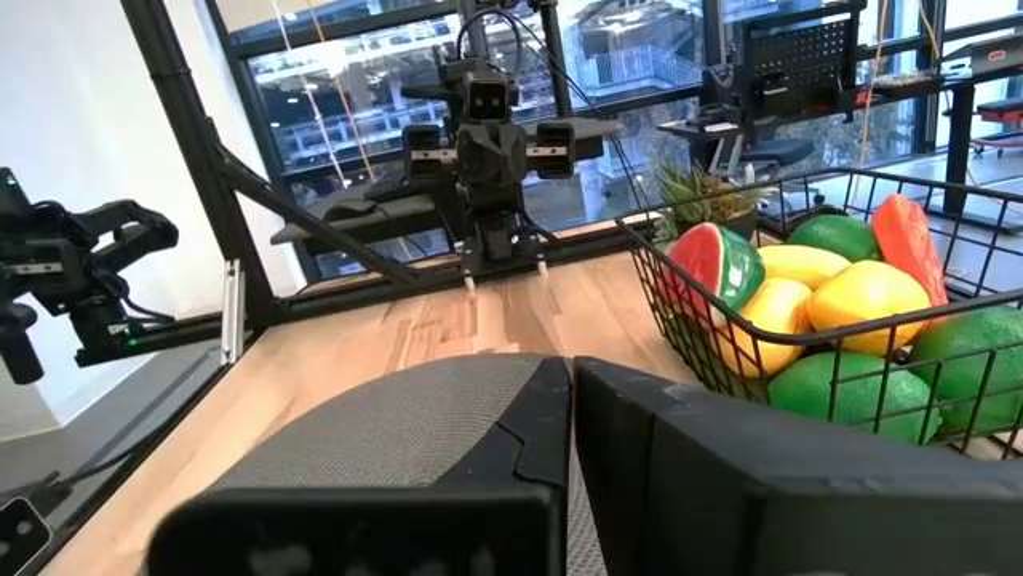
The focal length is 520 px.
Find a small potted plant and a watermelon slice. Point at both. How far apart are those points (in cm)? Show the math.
Small potted plant: at (691, 189), depth: about 62.8 cm
Watermelon slice: at (712, 253), depth: about 34.9 cm
Offset in the image plane: about 12.3 cm
Depth offset = 62.8 - 34.9 = 27.9 cm
Total distance = sqrt(offset in the image plane^2 + depth offset^2) = sqrt(12.3^2 + 27.9^2) = 30.5 cm
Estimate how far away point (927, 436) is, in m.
0.283
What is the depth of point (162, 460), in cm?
46.6
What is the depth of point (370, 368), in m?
0.558
